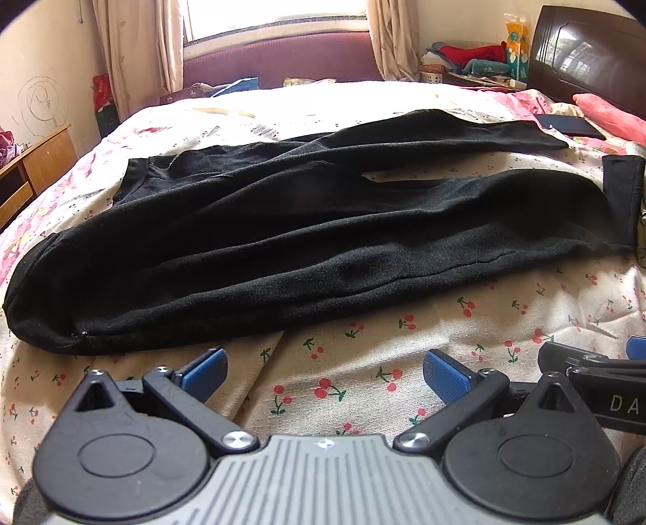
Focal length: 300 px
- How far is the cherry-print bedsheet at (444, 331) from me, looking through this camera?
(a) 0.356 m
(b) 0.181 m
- (b)
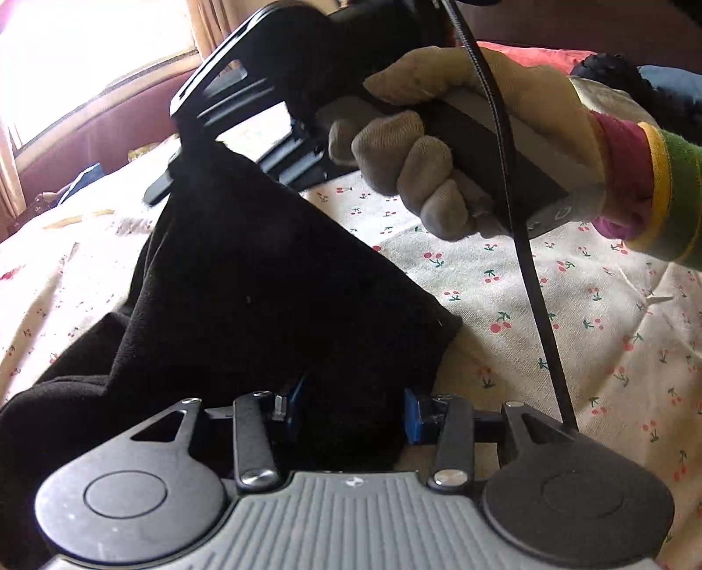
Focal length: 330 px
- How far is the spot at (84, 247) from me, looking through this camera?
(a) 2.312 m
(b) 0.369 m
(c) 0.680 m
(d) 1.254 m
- (b)
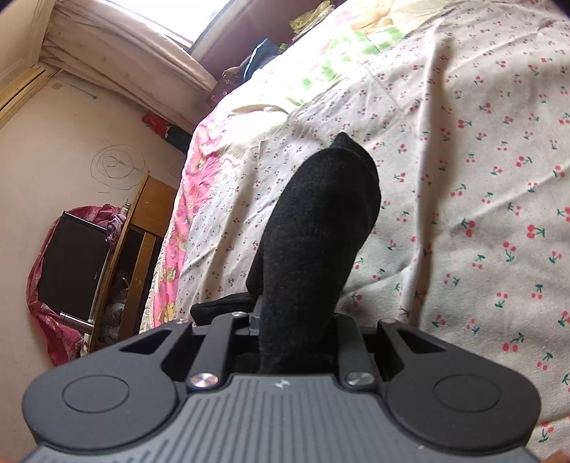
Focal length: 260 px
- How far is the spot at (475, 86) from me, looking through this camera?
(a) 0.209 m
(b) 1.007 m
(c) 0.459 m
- (a)
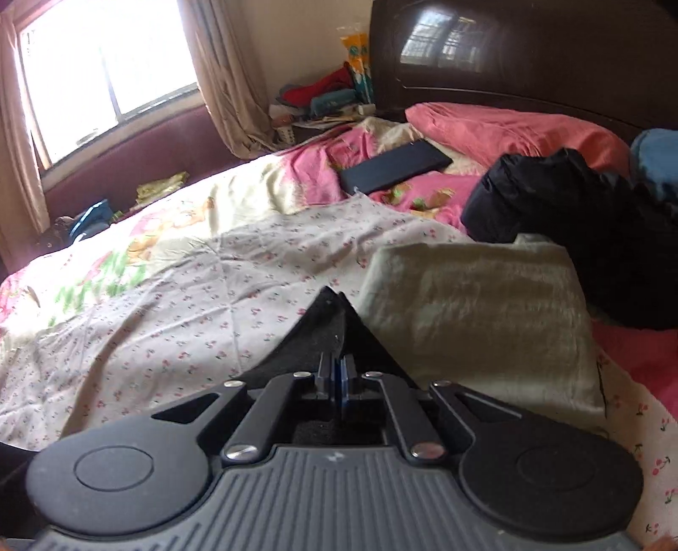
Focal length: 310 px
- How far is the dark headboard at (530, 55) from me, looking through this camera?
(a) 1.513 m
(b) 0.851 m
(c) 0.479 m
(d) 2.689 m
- (c)
